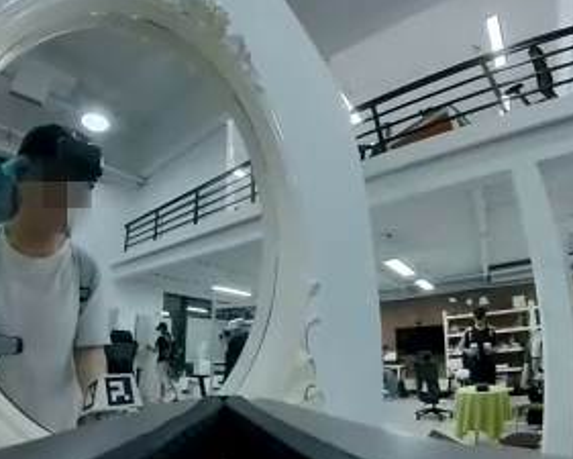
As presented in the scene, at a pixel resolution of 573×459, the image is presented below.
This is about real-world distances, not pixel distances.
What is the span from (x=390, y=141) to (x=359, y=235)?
107.71 inches

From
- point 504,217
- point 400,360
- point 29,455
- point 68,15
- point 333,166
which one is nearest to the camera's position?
point 29,455

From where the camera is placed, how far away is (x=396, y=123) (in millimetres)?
3292

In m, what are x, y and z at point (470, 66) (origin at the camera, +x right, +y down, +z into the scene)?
(2.120, -1.807, 3.145)

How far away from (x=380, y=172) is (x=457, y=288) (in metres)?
4.522

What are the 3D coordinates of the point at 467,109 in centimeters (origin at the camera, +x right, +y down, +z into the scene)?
(204.0, -131.3, 320.2)

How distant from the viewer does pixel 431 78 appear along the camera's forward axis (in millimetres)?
3411

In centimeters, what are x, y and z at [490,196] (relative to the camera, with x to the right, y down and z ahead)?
(214.6, -34.6, 307.2)

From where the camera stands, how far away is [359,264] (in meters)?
0.885

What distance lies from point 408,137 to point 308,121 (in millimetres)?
2931

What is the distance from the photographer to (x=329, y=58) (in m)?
4.211

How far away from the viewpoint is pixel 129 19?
1.143ft

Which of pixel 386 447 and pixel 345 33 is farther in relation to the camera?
pixel 345 33

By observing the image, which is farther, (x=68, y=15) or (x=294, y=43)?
(x=294, y=43)

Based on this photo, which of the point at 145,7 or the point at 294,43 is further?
the point at 294,43

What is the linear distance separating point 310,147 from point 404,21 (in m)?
4.323

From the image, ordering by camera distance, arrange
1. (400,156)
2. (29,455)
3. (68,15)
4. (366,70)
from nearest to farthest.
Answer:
(29,455)
(68,15)
(400,156)
(366,70)

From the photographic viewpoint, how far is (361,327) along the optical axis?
0.805 m

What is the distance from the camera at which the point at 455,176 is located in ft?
9.120

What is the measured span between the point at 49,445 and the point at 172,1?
527mm

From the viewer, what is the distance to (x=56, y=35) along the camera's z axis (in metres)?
0.264

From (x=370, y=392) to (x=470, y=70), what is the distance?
392.8 centimetres

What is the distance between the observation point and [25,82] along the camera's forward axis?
11.453ft
